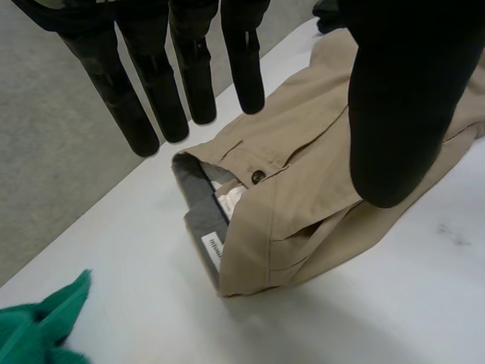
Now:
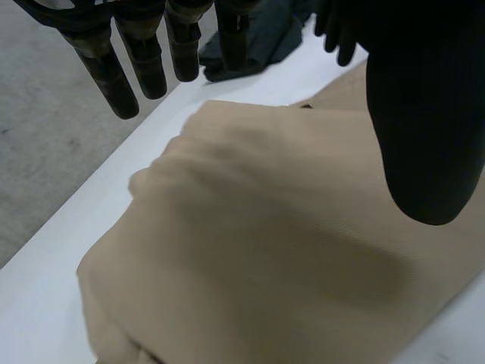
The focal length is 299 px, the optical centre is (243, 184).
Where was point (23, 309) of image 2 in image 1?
[161, 187]
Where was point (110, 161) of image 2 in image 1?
[223, 95]
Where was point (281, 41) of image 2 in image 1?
out of view
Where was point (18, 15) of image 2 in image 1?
out of view
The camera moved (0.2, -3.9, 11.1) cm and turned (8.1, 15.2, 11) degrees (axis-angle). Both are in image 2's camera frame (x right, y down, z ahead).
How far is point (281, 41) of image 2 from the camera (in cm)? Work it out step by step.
In image 1: out of view, so can't triangulate
Estimated depth ≈ 55.5 cm
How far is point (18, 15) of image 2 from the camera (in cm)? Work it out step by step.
In image 1: out of view, so can't triangulate
Estimated depth ≈ 58.4 cm
